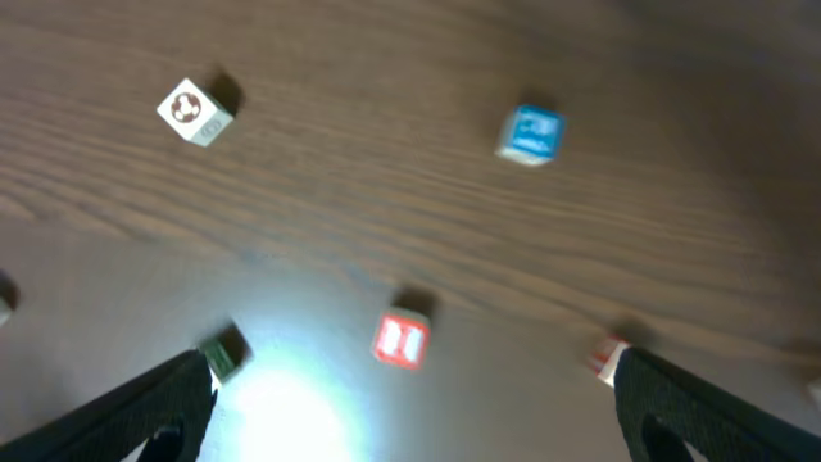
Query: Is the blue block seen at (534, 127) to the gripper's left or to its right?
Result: Easy: right.
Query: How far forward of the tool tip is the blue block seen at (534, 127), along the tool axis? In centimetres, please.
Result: It's 20.7cm.
